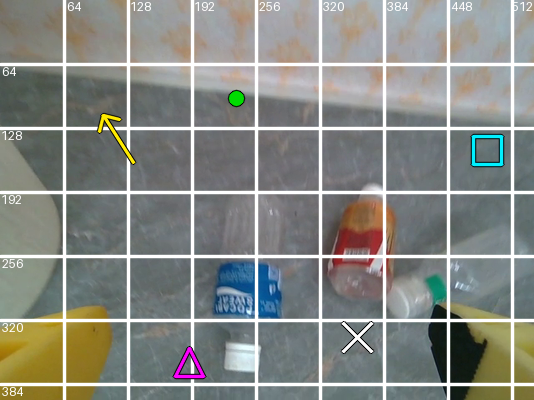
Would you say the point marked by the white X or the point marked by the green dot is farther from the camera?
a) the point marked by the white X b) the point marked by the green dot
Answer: b
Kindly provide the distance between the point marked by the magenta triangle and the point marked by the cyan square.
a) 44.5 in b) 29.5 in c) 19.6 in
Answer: c
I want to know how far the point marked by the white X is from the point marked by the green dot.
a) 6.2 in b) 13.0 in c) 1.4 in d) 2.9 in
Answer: b
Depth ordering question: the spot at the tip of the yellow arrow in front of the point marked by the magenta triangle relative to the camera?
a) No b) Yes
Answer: a
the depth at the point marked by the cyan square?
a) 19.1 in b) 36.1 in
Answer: a
